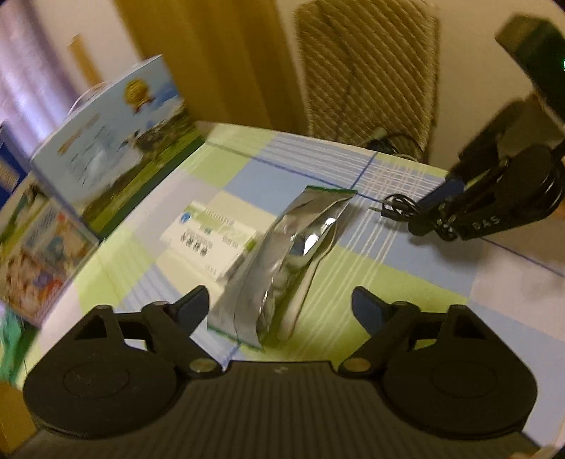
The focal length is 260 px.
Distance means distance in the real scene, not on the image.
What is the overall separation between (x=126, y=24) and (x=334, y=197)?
56.5 centimetres

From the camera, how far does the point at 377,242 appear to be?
0.262 m

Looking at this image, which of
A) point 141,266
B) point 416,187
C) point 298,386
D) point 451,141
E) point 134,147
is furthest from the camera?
point 451,141

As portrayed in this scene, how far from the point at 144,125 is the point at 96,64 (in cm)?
52.7

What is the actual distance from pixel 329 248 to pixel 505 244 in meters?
0.202

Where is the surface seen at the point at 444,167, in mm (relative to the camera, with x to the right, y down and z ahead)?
(577, -203, 788)

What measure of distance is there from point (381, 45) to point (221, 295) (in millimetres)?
703

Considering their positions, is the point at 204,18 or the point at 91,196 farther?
the point at 204,18

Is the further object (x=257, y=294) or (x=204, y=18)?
(x=204, y=18)

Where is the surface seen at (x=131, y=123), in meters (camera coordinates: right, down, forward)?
(-0.247, -0.169, 0.361)

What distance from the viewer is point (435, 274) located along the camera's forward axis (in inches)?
8.67

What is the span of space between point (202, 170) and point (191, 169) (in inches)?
1.07

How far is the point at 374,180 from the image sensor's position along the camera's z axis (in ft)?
1.043

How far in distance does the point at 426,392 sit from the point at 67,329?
0.461 meters

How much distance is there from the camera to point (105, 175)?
357 mm

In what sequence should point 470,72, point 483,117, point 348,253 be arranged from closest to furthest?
point 348,253
point 470,72
point 483,117

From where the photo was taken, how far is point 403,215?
0.224 m

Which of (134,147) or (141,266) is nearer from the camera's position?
(141,266)

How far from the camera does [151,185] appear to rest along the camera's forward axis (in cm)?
43.4

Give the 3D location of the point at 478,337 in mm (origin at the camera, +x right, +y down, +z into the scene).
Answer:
(63, 35, 60)

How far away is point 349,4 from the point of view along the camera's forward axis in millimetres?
504

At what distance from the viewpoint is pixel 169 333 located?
0.075 meters

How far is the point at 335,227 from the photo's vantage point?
0.286m
